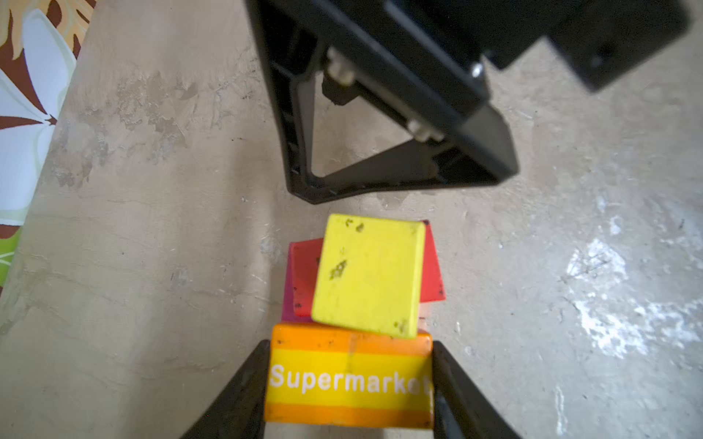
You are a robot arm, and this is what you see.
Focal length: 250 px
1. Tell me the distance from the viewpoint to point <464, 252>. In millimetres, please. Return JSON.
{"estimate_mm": 134}
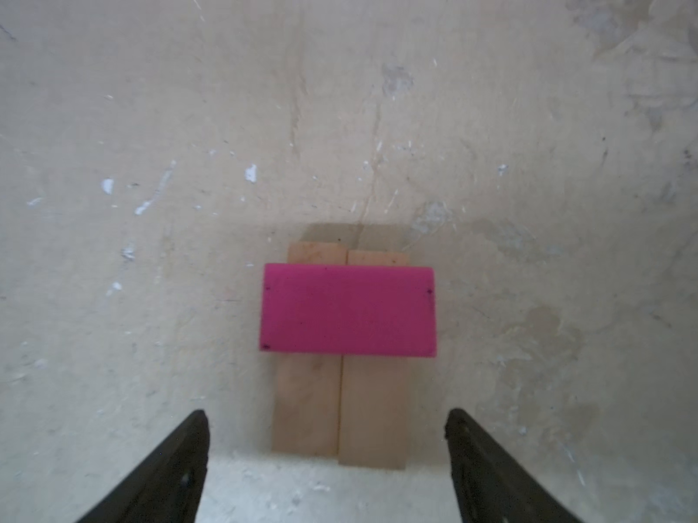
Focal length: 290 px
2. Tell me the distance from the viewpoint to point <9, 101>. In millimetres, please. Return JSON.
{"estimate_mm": 142}
